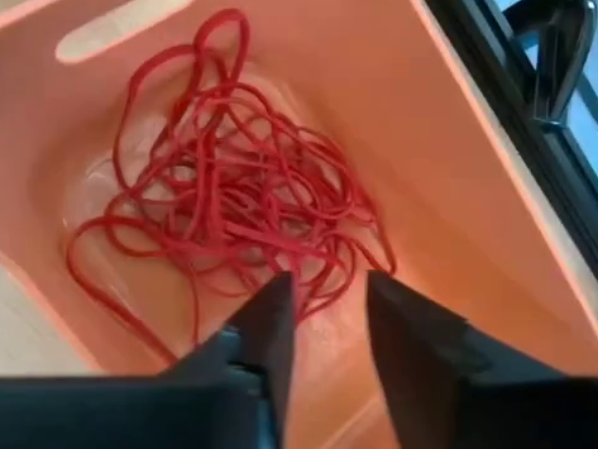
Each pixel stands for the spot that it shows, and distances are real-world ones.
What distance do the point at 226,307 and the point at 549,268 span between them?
5.04 inches

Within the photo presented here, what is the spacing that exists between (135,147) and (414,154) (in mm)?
114

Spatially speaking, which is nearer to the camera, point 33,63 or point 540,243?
point 33,63

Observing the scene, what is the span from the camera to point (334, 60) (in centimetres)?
16.3

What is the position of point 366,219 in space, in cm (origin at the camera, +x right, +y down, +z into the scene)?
(3.2, -0.3, 20.0)

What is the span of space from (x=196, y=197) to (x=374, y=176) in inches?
3.22

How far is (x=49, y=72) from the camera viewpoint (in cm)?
11.1

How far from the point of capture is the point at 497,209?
15.2cm

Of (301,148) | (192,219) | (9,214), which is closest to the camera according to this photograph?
(9,214)

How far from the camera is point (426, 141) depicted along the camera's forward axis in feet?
0.516

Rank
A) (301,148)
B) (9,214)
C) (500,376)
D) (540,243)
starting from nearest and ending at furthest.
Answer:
(500,376)
(9,214)
(540,243)
(301,148)

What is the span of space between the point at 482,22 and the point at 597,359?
17.4 cm

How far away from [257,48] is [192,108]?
0.121 ft

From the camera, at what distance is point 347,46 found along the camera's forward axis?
6.05 inches

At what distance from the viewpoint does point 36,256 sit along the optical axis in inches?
5.17

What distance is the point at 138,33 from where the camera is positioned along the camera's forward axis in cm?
12.3

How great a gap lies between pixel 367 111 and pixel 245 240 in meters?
0.075

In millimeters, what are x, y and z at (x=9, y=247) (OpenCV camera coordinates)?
(-84, 7, 115)

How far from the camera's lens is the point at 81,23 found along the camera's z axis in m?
0.104

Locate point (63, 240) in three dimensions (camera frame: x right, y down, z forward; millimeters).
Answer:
(-93, 6, 159)

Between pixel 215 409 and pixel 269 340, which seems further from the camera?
pixel 269 340

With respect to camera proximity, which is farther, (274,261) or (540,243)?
(274,261)

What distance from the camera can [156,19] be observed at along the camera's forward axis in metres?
0.124
